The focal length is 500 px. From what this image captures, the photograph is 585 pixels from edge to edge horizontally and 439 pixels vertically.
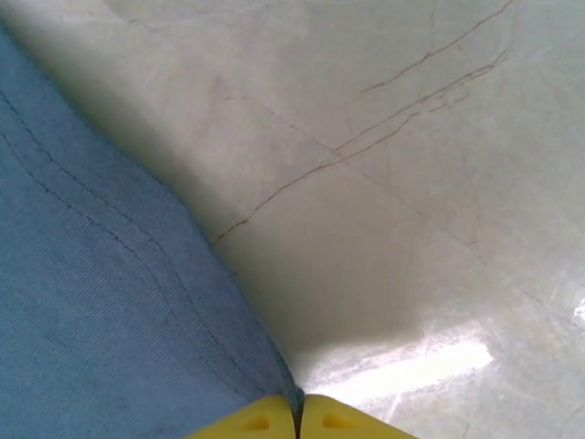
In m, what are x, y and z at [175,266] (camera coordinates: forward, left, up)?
(0.100, 0.024, -0.010)

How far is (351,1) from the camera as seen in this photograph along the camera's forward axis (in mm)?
81

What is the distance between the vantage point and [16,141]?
0.096m

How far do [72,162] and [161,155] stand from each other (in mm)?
18

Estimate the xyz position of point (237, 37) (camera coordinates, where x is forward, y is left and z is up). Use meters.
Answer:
(0.086, 0.010, 0.031)

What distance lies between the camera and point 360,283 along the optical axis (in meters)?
0.098

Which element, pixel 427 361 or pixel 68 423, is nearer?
pixel 427 361

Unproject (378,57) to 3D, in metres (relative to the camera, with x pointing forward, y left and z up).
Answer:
(0.083, -0.014, 0.027)

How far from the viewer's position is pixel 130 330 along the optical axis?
4.23 inches

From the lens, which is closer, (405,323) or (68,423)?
(405,323)

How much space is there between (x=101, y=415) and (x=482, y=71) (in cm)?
11.3

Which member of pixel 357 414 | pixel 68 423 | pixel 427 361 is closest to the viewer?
pixel 357 414

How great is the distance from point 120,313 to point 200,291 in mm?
20

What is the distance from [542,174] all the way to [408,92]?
0.027m

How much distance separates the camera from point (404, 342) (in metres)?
0.101

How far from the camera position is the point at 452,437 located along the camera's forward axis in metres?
0.107

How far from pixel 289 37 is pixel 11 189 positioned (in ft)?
0.209

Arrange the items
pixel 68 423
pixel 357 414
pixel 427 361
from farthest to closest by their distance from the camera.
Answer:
pixel 68 423 > pixel 427 361 > pixel 357 414

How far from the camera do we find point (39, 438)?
12.6cm

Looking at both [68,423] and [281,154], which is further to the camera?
[68,423]

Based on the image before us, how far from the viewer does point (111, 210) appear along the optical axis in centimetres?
9.8

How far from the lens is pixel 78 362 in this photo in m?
0.114

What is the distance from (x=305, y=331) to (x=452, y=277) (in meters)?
0.032
